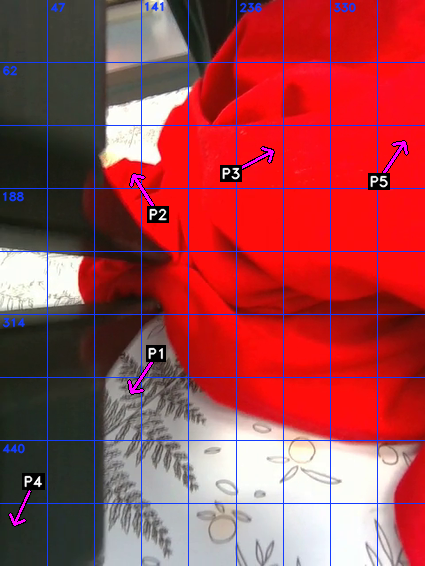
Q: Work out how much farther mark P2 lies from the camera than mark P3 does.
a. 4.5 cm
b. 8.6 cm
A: b
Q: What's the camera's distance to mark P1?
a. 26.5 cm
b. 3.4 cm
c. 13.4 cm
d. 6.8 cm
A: c
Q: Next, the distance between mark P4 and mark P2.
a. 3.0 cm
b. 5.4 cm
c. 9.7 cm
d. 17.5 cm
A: d
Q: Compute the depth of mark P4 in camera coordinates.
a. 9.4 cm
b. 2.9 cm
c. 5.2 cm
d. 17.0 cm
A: b
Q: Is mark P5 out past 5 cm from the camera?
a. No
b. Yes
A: b
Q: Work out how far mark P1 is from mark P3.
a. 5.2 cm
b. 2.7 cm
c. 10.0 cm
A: c
